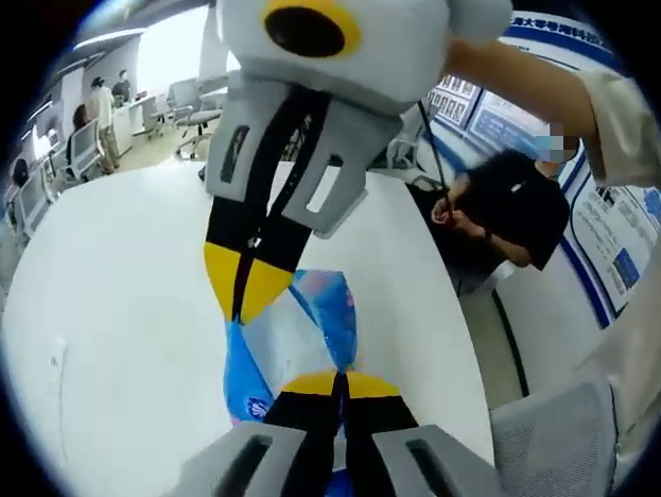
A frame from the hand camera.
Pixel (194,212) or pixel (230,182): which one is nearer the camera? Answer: Pixel (230,182)
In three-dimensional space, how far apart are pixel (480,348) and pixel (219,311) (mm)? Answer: 1428 millimetres
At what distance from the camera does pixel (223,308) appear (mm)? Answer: 109 millimetres
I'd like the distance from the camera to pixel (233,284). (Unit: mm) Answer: 103 millimetres
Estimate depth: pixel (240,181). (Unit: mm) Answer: 88 millimetres
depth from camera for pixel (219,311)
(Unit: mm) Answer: 212 millimetres
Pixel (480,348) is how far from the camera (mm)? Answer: 1040 millimetres
